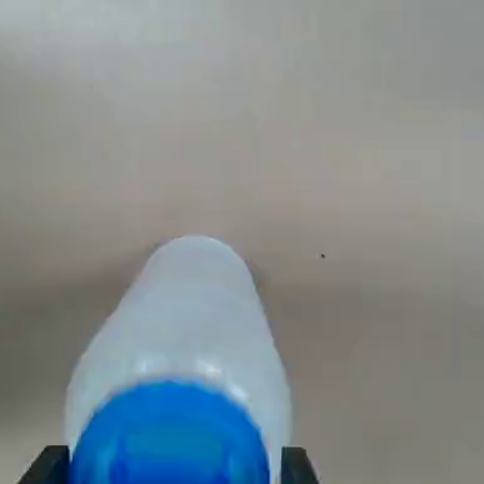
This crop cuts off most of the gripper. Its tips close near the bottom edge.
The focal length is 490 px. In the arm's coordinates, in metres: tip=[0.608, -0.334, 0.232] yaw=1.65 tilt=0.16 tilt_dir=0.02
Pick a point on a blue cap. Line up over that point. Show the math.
Blue cap: pixel (170, 482)
Spot straight below the gripper: (177, 464)
Gap right in the image ≈ 0.001 m
Gap up in the image ≈ 0.018 m, ignoring height (the point only appears below the landing spot because of the viewpoint)
Image right, in the arm's axes = (cos(yaw), sin(yaw)) = (cos(1.65), sin(1.65)) = (-0.079, 0.997)
Image up, in the arm's axes = (-sin(yaw), cos(yaw)) = (-0.997, -0.079)
Move = gap right × image right + gap up × image up = 0.001 × (-0.079, 0.997) + 0.018 × (-0.997, -0.079) = (-0.018, 0.000) m
New position = tip + move = (0.608, -0.334) + (-0.018, 0.000) = (0.590, -0.334) m
Length of the move = √((-0.018)² + 0.000²) = 0.018 m
Lined up before the move (within 0.02 m)? 0.018 < 0.02, so yes
